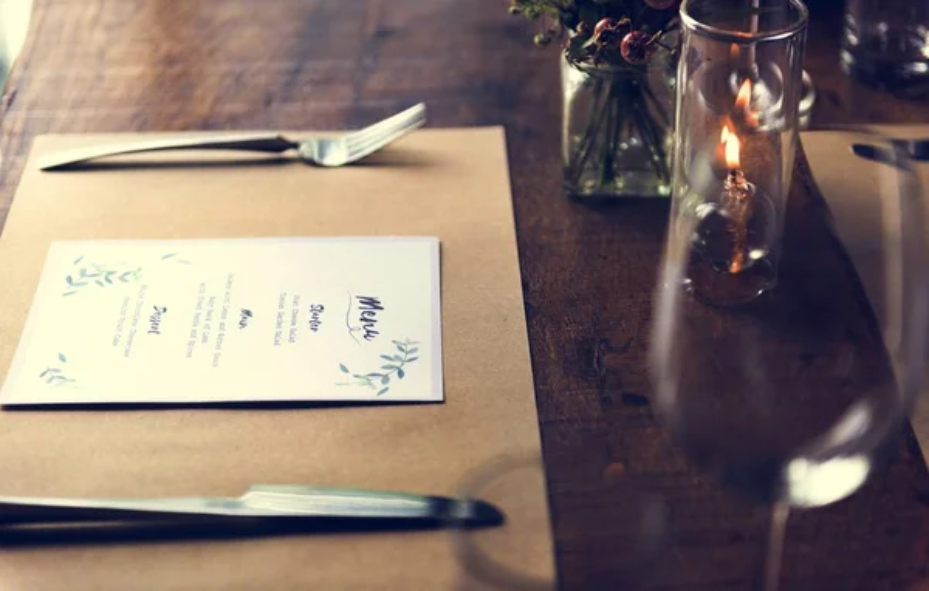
What's the 3D distance the glass vase at (618, 129) to the metal utensil at table edge at (262, 143), in mm?
191
How far does the camera sit from the glass vase, in mm?
919
depth of the fork handle at (172, 143)
In mm, please.
985
Where along the depth axis is the metal utensil at table edge at (262, 143), counting from the camera, in mm?
981
Is pixel (895, 90) less than 400 millimetres out from the lens? Reply YES or NO.
NO
What's the camera depth reading for pixel (781, 232), in mm?
881
